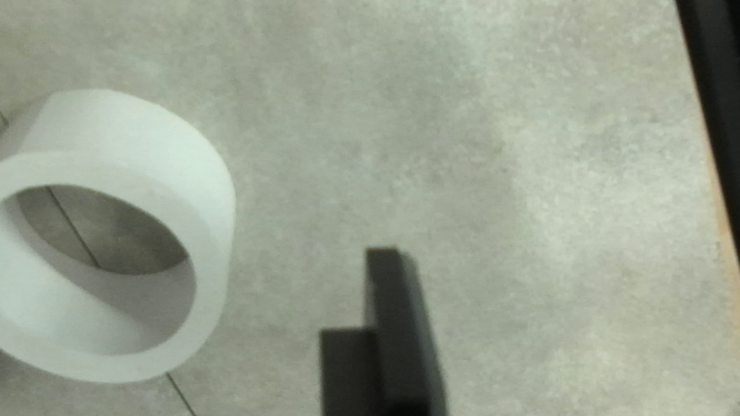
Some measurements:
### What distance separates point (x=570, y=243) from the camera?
The camera is 273mm from point (x=570, y=243).

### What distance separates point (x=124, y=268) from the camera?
The camera is 265mm from point (x=124, y=268).

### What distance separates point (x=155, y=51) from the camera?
The camera is 240mm from point (x=155, y=51).

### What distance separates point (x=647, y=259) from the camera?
The camera is 277mm from point (x=647, y=259).

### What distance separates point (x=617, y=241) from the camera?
The camera is 274mm from point (x=617, y=241).

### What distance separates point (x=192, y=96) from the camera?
The camera is 246mm from point (x=192, y=96).

